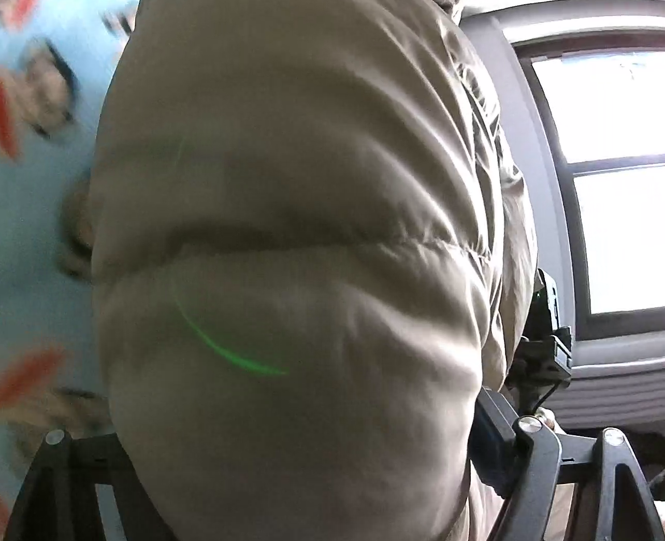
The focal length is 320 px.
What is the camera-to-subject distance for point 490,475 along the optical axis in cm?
7.0

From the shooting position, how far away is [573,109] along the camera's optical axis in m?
0.93

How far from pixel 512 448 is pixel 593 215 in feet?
4.41

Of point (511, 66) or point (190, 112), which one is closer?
point (190, 112)

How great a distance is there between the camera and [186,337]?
46 mm

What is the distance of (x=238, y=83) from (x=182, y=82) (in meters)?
0.01

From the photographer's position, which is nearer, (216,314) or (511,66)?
(216,314)

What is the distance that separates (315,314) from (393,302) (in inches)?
0.59

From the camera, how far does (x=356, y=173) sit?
0.05 m

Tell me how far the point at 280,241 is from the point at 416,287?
0.03 meters

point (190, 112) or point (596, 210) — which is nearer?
point (190, 112)

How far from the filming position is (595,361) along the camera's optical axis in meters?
0.90

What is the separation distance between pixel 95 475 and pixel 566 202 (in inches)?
54.79

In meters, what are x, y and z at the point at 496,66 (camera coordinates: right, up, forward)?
(0.674, 0.840, 0.986)

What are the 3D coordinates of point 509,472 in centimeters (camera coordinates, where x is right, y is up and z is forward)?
(4.8, -5.4, 6.4)

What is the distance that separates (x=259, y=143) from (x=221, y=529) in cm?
6.9

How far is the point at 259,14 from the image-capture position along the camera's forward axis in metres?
0.05

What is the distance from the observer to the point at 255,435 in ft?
0.15

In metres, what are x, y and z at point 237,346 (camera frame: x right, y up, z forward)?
(-0.015, -0.012, 0.046)

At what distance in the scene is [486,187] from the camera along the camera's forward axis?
0.09m

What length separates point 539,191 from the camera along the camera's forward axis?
98.7 centimetres
